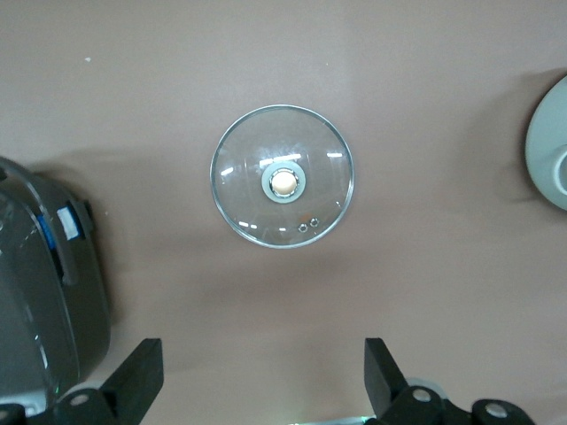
Say how far the cooker at (45,292) is from the point at (372,373). Tell me briefly.
Answer:
Best guess: 0.456 meters.
I want the one farther from the camera, the cooker at (45,292) or the lid at (282,175). Tell me briefly.
Answer:
The more distant is the lid.
I want to know how far the point at (152,382) is from the camera. Tell me briefly.
Answer:
About 0.141 meters from the camera.
Looking at this photo, is the point at (372,373) farther from the camera than the point at (361,157)? Return a boolean.
Answer:
false
Quick one: depth of the point at (518,211)? Tell me briefly.
Answer:
Close to 0.602 meters.
